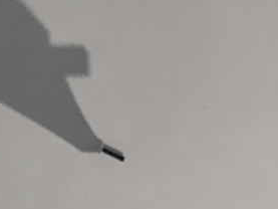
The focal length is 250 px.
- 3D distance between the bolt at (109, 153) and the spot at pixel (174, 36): 0.08 meters.
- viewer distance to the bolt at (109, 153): 0.16 meters.
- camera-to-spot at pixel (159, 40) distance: 0.15 meters.
